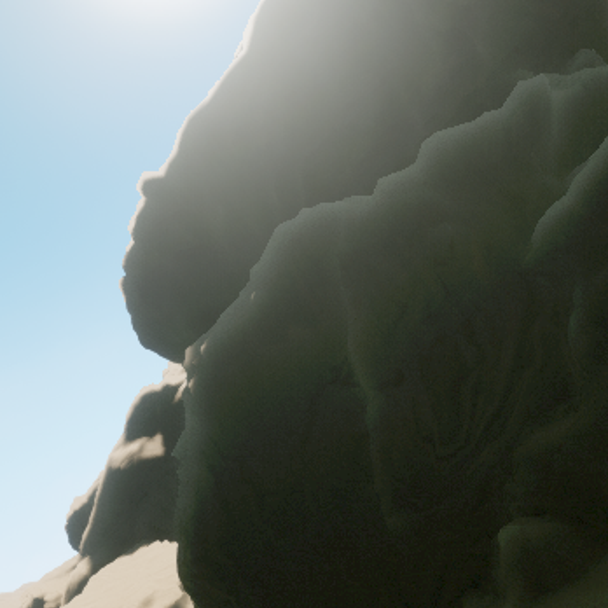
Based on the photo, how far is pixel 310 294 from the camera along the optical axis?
65.5 ft

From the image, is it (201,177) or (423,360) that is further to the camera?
(201,177)

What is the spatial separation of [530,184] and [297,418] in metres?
12.8

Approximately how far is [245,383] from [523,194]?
41.1 ft

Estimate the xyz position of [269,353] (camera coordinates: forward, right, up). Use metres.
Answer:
(19.80, -1.25, -1.72)

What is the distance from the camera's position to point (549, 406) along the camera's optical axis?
1986 cm

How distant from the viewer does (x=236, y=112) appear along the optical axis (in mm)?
38900

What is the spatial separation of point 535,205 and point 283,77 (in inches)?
827

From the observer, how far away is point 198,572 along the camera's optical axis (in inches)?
785

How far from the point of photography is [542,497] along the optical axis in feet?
53.9

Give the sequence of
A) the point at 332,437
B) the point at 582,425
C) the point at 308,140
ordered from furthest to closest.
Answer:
the point at 308,140 → the point at 332,437 → the point at 582,425

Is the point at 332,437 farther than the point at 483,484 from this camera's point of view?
Yes

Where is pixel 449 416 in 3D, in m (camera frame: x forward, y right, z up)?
(17.01, 4.29, -3.31)

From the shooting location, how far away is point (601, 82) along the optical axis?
89.2 ft

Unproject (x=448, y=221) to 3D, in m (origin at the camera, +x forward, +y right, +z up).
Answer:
(19.42, 4.90, 2.90)

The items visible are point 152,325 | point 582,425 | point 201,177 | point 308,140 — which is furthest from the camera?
point 152,325

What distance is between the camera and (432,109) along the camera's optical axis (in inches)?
1498

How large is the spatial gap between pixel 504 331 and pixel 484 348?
1.09m

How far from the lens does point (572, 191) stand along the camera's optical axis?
1615 cm

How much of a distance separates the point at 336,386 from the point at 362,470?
304 centimetres

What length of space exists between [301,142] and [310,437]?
71.7ft

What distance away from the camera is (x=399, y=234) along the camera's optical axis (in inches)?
770

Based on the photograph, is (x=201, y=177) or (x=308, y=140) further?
(x=201, y=177)
